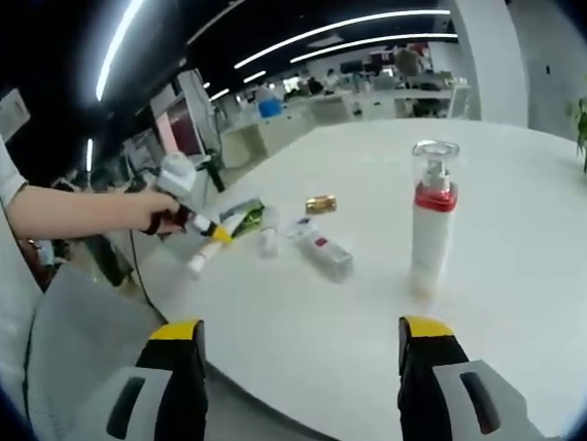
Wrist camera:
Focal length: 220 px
[request] Can you tell how far the gold packet at (320, 203) is from the camera?
[reply] 45.7 cm, roughly.
[request] Please tell me the depth of the tall white pump bottle at (432, 221) as seen from the camera.
[reply] That's 15.7 cm.
[request] I want to know how far the tall white pump bottle at (432, 221) is from the white tube at (204, 258).
[reply] Close to 37.7 cm.
[request] Not the pixel distance, the real one: how far is the gold packet at (320, 203) from the green packet at (248, 219)?
[reply] Roughly 16.6 cm.
[request] camera to the white tube at (204, 258) distance pls
[reply] Estimated at 39.1 cm.
[request] The spot at pixel (389, 232) — depth?
[reply] Estimated at 32.0 cm.
[request] From where the camera sits, does the spot at pixel (252, 70) lie nearer than the green packet at (248, 219)? True or false?
[reply] False.
[request] Give me the direct distance from the spot at pixel (383, 137) to the spot at pixel (341, 56).
[reply] I get 533.2 cm.
